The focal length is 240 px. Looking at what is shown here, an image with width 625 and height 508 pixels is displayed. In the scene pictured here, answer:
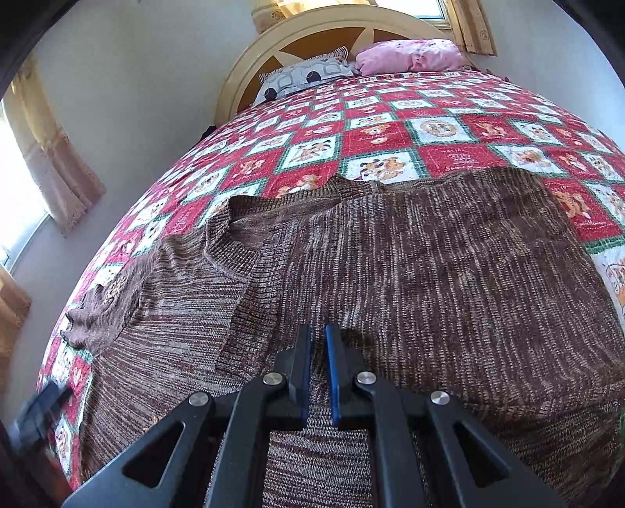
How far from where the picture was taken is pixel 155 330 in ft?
0.58

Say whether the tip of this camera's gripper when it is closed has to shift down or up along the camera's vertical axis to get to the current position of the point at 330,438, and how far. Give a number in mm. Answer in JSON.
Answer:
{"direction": "down", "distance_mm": 37}

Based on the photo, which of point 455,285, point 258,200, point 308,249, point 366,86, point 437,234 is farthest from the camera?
point 366,86

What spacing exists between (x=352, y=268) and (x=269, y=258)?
0.222ft

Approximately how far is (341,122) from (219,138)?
599mm

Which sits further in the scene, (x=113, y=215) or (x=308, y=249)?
(x=113, y=215)

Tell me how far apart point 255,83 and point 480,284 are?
1.81 metres

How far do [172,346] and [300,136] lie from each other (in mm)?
379

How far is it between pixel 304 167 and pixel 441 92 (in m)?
0.46

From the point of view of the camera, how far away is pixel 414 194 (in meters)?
0.16

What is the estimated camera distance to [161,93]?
129.9cm

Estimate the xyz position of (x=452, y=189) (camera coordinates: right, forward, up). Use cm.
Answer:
(9.7, 14.5, 5.7)

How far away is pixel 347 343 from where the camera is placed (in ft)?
0.38

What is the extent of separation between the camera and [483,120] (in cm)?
25.7

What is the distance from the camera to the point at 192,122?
151.6 centimetres

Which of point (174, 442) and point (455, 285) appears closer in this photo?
point (174, 442)

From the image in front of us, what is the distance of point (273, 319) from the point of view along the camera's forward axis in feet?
0.47

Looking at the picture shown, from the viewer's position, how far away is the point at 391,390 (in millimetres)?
65

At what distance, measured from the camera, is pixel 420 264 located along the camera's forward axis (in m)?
0.13

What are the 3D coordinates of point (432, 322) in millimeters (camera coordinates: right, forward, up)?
(55, 101, -25)

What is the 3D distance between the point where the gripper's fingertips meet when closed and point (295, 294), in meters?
0.03

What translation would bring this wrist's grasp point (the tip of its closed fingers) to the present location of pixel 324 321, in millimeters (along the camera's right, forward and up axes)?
(4, 0, 8)

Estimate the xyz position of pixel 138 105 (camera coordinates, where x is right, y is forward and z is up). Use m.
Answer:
(-1.415, 1.187, 1.311)

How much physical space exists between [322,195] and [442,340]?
0.553 feet

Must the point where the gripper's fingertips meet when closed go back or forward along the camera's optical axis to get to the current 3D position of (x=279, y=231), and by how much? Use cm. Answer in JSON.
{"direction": "forward", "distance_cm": 7.0}

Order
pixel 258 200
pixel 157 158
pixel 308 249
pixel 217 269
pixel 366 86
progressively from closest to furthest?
pixel 308 249 → pixel 217 269 → pixel 258 200 → pixel 366 86 → pixel 157 158

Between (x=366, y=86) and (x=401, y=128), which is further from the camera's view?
(x=366, y=86)
